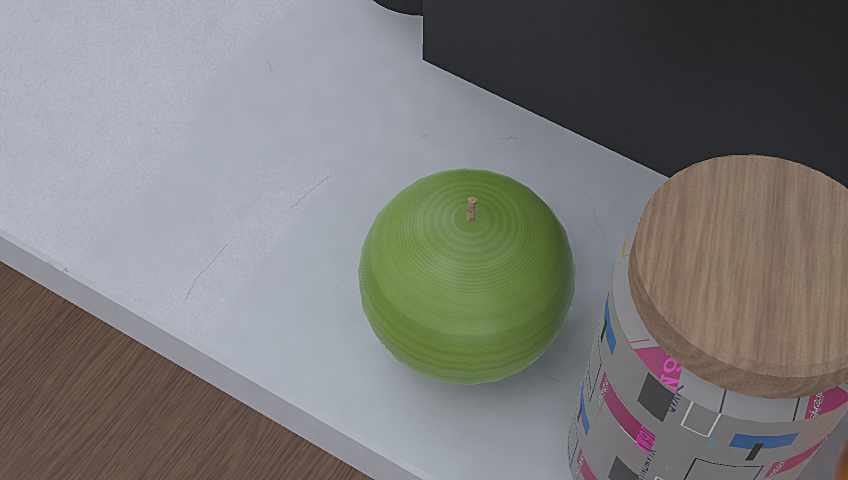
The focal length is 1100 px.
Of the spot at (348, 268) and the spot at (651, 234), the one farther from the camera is the spot at (348, 268).
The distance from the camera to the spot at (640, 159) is 43.8 centimeters.
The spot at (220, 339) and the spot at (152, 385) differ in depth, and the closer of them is the spot at (220, 339).
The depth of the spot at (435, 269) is 33.7 centimeters.
